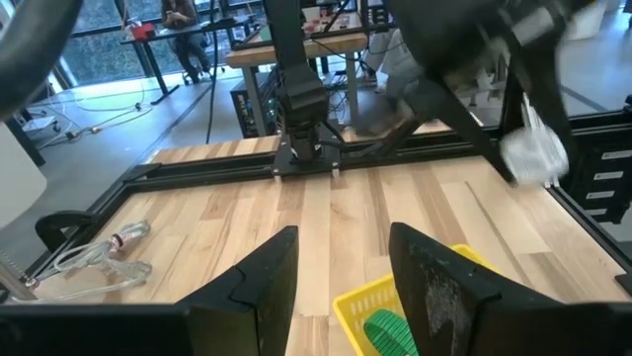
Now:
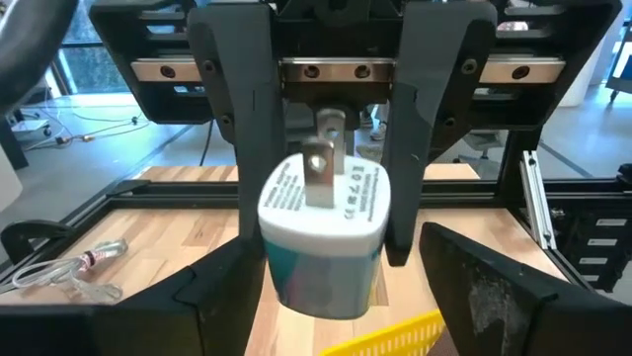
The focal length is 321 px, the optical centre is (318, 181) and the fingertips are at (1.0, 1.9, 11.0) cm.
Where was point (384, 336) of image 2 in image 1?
[381, 285]
